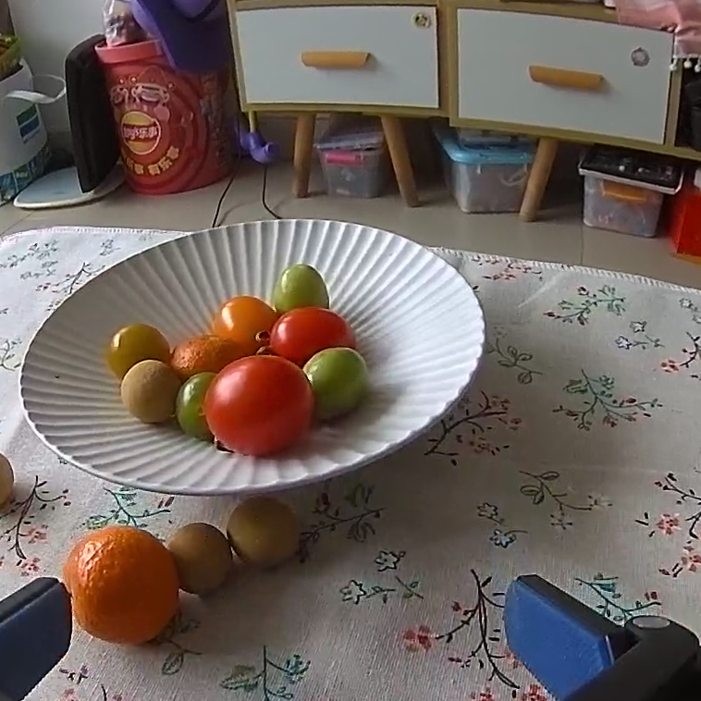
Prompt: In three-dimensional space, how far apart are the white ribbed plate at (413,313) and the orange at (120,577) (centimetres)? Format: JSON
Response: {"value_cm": 18.5}

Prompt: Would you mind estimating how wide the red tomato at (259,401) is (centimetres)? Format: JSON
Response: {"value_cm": 4.0}

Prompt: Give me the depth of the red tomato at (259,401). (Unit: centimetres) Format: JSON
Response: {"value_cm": 24.4}

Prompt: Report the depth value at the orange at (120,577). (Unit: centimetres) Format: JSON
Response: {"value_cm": 21.3}

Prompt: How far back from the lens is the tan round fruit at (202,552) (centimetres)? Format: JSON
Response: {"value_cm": 24.0}

